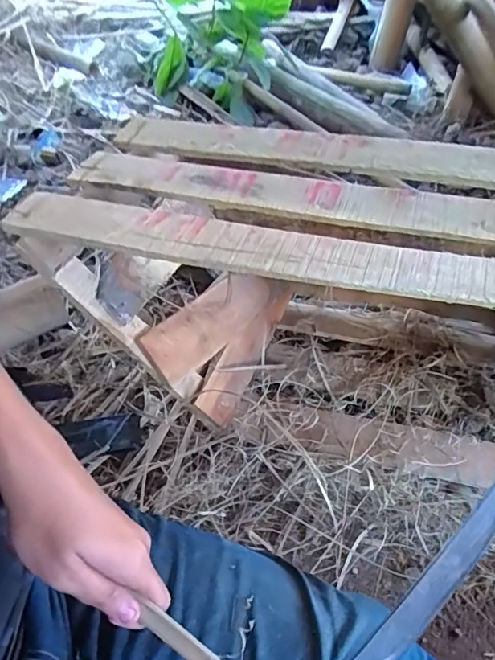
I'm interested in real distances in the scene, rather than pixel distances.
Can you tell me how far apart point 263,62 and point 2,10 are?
0.860 m

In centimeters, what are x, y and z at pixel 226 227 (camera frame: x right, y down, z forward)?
(-1.9, -10.0, 60.0)

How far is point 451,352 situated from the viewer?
29.76 inches

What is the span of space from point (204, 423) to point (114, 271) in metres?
0.244

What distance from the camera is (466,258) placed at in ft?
1.775

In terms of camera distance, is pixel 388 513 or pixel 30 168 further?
pixel 30 168

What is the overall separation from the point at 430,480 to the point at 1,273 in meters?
0.944

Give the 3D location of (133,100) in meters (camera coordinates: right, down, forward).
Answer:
(-0.322, -0.633, 1.734)

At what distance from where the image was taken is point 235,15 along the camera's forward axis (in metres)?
1.563

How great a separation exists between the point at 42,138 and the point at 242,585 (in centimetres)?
136.4

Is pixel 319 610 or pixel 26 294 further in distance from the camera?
pixel 26 294

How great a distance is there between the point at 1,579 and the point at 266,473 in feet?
1.433

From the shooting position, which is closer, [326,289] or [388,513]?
[388,513]

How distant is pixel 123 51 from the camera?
189.2 centimetres

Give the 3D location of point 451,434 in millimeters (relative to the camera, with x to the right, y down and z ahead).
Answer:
(306, 160, 689)

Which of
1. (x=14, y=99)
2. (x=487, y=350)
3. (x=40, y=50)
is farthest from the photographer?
(x=40, y=50)

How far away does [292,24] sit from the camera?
6.590 ft

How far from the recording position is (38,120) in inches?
63.50

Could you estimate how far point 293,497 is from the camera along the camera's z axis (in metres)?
0.675

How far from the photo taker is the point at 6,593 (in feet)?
1.046

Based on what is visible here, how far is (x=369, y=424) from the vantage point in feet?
2.407

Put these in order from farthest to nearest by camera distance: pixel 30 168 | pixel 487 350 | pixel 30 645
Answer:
1. pixel 30 168
2. pixel 487 350
3. pixel 30 645

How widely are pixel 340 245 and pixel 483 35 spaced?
3.083 ft
